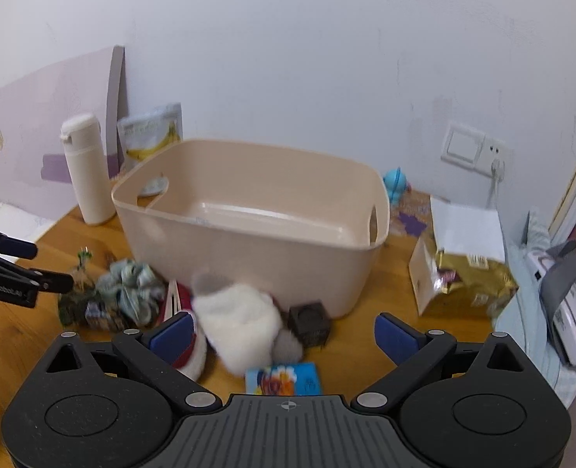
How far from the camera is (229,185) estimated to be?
0.449 metres

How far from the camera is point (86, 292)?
10.53 inches

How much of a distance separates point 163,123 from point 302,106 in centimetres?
28.7

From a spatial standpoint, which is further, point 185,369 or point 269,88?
point 269,88

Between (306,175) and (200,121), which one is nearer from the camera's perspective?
(306,175)

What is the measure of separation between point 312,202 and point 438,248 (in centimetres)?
19.7

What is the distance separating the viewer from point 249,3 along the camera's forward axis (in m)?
0.459

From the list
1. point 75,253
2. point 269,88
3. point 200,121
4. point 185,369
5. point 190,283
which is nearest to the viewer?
point 185,369

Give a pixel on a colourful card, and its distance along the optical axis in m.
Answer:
(283,379), 0.234 m

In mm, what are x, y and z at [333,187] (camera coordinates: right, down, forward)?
(66, -68, 417)

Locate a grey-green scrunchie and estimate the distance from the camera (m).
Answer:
[131, 286], 0.279 m

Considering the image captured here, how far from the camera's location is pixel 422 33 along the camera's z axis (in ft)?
1.390

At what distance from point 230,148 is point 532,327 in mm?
546

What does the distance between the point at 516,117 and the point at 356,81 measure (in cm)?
36.9

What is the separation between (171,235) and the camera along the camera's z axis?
10.25 inches

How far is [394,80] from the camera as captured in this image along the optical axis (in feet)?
1.632

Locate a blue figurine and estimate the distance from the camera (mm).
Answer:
(396,184), 514 mm

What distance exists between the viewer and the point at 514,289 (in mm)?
287

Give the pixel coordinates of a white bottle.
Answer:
(86, 169)

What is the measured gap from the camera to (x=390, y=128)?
0.559 metres

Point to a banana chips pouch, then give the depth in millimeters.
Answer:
(153, 136), 456 millimeters

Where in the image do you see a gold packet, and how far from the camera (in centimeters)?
(470, 282), 29.1 centimeters

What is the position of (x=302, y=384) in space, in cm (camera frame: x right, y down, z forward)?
(1.3, 13.2, 23.1)
